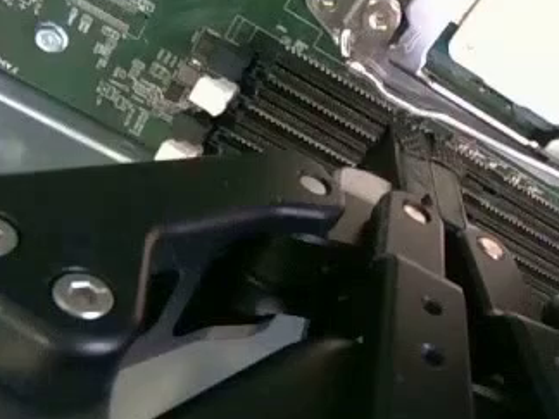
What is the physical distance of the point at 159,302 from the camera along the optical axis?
94 mm

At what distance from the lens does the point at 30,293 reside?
0.231 ft

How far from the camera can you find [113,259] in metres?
0.08

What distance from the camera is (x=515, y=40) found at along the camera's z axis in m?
0.15

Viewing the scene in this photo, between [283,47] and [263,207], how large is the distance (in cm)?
7.9

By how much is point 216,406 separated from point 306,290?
4.1cm

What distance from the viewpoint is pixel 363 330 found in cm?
8.9

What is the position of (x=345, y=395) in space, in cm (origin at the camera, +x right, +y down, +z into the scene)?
(0.8, 2.1, 7.9)

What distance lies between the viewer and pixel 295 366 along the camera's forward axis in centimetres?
8.1

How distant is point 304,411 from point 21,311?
0.100ft

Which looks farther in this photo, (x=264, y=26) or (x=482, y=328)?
(x=264, y=26)

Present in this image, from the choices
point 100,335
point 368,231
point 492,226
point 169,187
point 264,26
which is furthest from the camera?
point 492,226

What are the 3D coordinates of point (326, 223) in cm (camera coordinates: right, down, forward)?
(0.8, 0.2, 10.9)

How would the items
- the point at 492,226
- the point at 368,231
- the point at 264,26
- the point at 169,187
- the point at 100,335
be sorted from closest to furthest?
the point at 100,335
the point at 169,187
the point at 368,231
the point at 264,26
the point at 492,226

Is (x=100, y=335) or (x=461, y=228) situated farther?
(x=461, y=228)

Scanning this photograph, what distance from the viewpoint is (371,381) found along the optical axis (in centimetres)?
7.5

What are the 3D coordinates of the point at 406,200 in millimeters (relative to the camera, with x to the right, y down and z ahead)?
(23, -2, 121)

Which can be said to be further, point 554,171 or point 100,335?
point 554,171

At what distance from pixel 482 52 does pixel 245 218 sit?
0.09m

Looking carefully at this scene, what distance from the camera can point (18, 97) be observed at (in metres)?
0.18

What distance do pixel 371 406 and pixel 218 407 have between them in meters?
0.02

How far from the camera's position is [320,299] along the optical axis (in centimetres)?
11.2

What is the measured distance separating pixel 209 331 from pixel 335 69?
89mm
